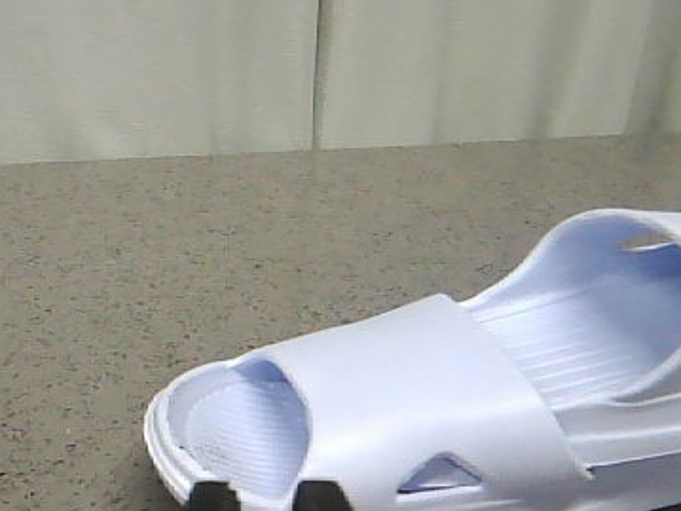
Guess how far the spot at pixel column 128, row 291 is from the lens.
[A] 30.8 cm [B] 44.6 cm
[B]
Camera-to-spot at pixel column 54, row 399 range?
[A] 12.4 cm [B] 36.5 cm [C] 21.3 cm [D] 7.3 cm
[B]
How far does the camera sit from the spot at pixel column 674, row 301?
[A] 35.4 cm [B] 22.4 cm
[A]
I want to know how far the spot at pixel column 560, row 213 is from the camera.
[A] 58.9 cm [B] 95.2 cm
[A]
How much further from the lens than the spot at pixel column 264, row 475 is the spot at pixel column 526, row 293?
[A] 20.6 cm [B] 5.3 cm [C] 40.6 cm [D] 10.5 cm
[D]
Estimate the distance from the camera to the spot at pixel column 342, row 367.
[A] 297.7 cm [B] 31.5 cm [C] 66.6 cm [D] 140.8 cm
[B]
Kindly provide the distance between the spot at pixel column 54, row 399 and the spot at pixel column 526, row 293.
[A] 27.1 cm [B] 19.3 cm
[B]
